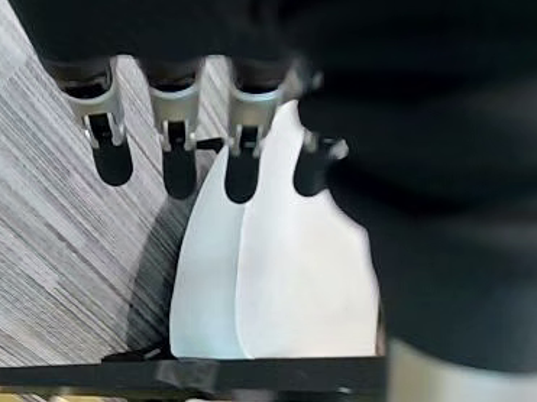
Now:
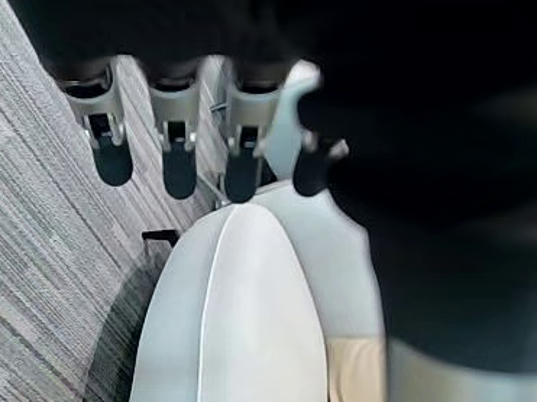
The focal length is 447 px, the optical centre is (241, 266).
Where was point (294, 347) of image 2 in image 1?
[336, 260]
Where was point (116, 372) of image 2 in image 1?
[161, 281]
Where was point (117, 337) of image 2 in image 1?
[163, 248]
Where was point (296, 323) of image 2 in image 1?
[339, 236]
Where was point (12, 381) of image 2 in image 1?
[61, 282]
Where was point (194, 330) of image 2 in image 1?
[232, 237]
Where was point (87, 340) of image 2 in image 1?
[132, 249]
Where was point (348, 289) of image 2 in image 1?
hidden
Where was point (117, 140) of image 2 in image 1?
on the gripper
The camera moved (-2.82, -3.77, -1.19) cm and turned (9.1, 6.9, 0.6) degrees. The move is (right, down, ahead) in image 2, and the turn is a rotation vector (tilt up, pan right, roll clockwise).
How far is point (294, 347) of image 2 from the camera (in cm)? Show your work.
Match in image 1: (336, 260)
Lens distortion: small
Corrected for the turn = (336, 260) rotated by (-9.1, -6.9, -0.6) degrees = (282, 330)
Disparity in y = 330 - 347 = -17 px
Pixels from centre = 330 - 266 = 64 px
Depth = (focal length · move down - pixels from centre · move ahead) / disparity = (447 · (-3.77) - 64 · (-1.19)) / (-17) = (-1685.19 - (-76.16)) / (-17) = -1609.03 / (-17) = 94.6 cm
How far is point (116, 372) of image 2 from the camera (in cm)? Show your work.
Match in image 1: (161, 281)
Lens distortion: small
Corrected for the turn = (161, 281) rotated by (-9.1, -6.9, -0.6) degrees = (102, 356)
Disparity in y = 356 - 372 = -16 px
Pixels from centre = 356 - 266 = 90 px
Depth = (focal length · move down - pixels from centre · move ahead) / disparity = (447 · (-3.77) - 90 · (-1.19)) / (-16) = (-1685.19 - (-107.1)) / (-16) = -1578.09 / (-16) = 98.6 cm
